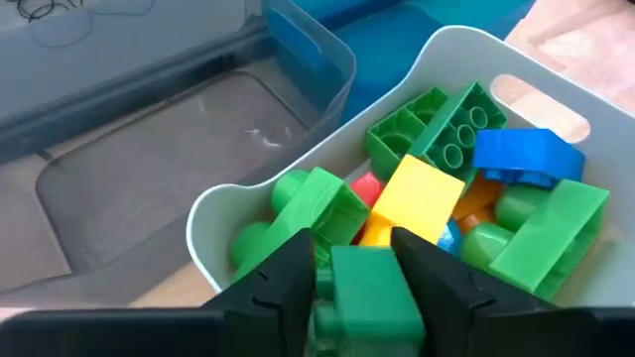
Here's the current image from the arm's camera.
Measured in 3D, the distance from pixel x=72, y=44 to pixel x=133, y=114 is 0.059 m.
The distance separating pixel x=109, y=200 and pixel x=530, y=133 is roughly 0.246 m.
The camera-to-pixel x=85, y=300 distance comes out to 0.177 m.
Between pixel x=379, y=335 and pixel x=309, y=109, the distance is 0.204 m.
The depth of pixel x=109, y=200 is 0.209 m.
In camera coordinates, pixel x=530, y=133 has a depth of 0.148 m.
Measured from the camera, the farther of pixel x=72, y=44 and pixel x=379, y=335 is pixel x=72, y=44.
